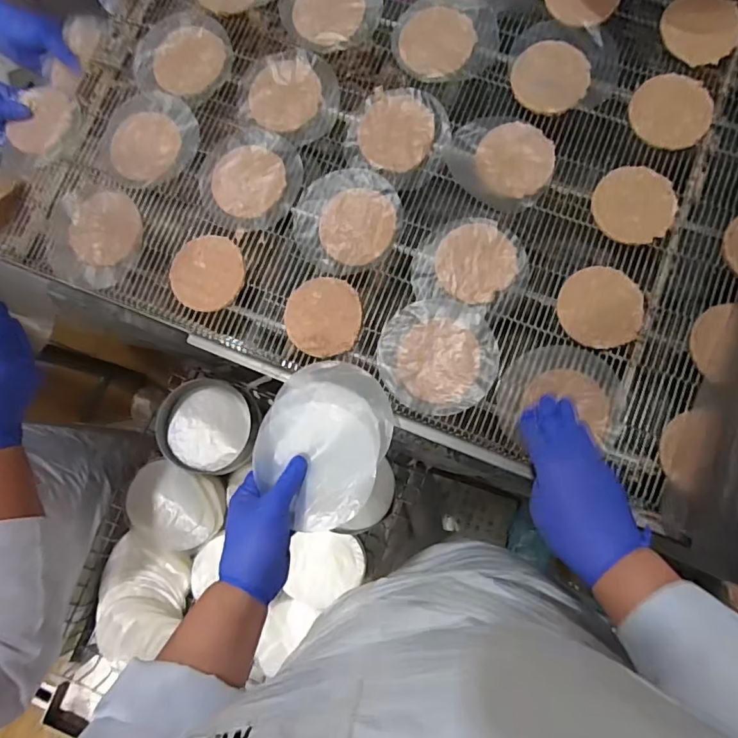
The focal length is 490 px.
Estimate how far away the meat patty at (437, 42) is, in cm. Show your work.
Edge pixels: (397, 42), (476, 42)
Actual size ≈ 9.3 cm
Apparent size = 476 - 397 = 79 px
Depth = focal length × actual size / apparent size = 490 × 9.3 / 79 = 57.7 cm
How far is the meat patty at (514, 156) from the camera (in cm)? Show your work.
Edge pixels: (474, 159), (555, 159)
Actual size ≈ 9.1 cm
Apparent size = 555 - 474 = 81 px
Depth = focal length × actual size / apparent size = 490 × 9.1 / 81 = 55.0 cm
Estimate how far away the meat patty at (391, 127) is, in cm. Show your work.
Edge pixels: (396, 94), (396, 174)
Actual size ≈ 9.2 cm
Apparent size = 174 - 94 = 80 px
Depth = focal length × actual size / apparent size = 490 × 9.2 / 80 = 56.4 cm
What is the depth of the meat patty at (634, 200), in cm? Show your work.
Edge pixels: (590, 205), (678, 205)
Actual size ≈ 9.4 cm
Apparent size = 678 - 590 = 88 px
Depth = focal length × actual size / apparent size = 490 × 9.4 / 88 = 52.3 cm
